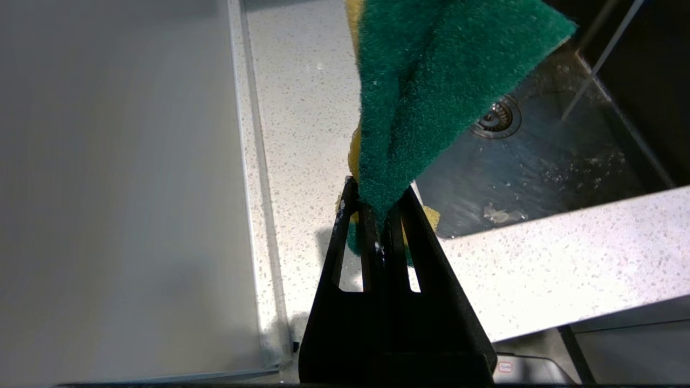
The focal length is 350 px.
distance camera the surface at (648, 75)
approx. 24.4 in

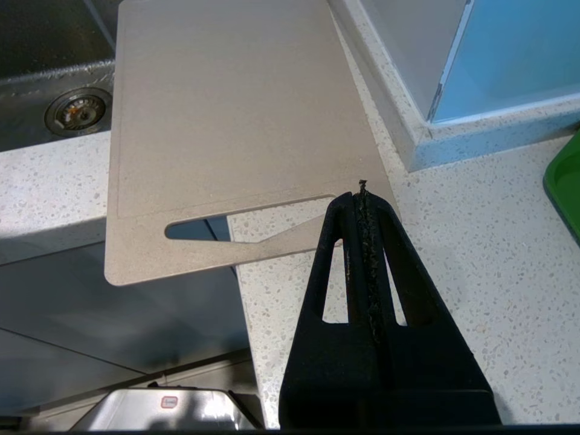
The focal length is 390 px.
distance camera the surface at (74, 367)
approx. 30.3 in

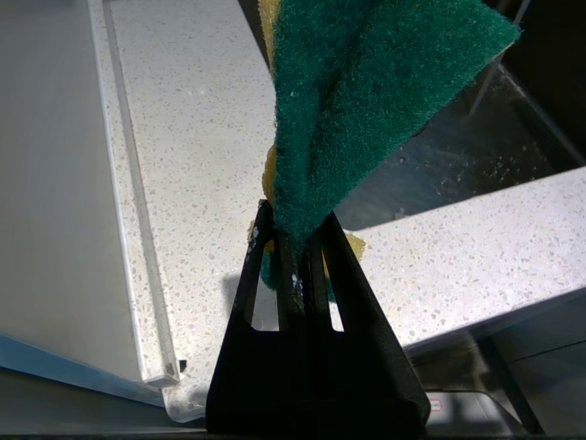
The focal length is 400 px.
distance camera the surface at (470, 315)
approx. 12.8 in

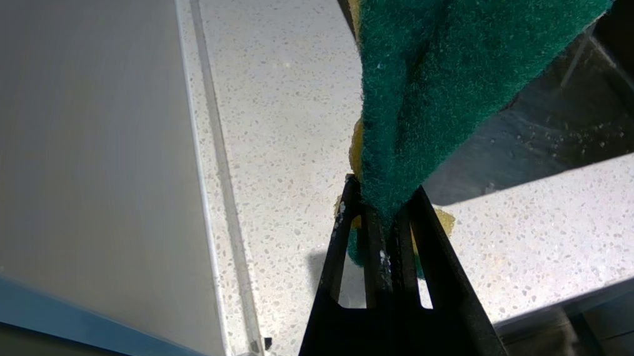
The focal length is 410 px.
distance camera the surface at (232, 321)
approx. 10.4 in

